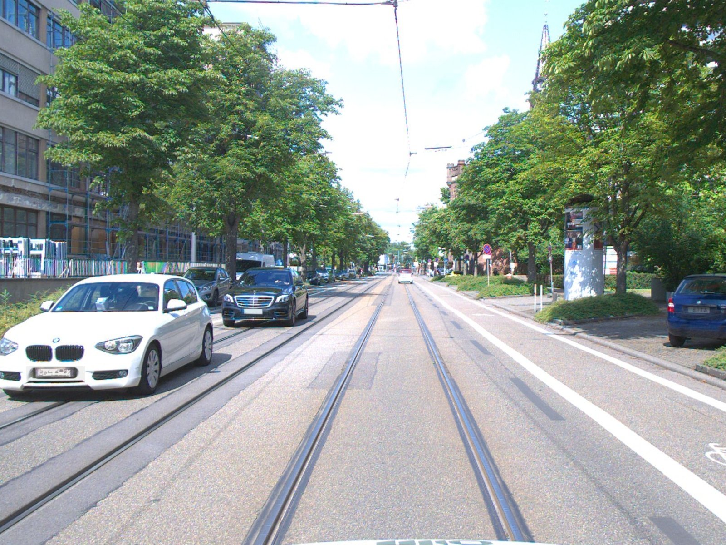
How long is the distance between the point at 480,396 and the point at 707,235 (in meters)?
23.1

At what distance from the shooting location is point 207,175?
33698 millimetres

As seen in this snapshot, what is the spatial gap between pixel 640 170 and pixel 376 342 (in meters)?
17.4

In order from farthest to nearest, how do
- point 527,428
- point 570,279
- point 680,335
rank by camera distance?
point 570,279 > point 680,335 > point 527,428

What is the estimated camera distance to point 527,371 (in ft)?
36.9

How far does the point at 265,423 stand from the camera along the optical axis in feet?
23.8

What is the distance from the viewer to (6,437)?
22.2 feet

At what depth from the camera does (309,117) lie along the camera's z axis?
3507 cm

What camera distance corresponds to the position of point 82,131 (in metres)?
22.1

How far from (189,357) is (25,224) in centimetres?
3986

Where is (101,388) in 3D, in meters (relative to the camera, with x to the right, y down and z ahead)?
(-3.23, 1.37, 9.22)

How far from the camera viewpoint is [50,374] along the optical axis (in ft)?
28.1

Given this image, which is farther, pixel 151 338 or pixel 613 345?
pixel 613 345

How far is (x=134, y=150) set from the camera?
22055 millimetres

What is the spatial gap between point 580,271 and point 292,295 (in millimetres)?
13647

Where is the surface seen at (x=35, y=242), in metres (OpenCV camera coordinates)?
(-16.87, -1.49, 38.55)

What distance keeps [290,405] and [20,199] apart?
130ft

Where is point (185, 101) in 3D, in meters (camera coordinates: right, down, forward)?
(-6.15, -5.64, 25.65)

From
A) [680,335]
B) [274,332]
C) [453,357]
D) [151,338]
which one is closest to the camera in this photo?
[151,338]

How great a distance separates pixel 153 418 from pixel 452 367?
5.46 metres

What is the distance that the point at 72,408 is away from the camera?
27.0ft

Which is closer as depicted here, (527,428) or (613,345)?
(527,428)
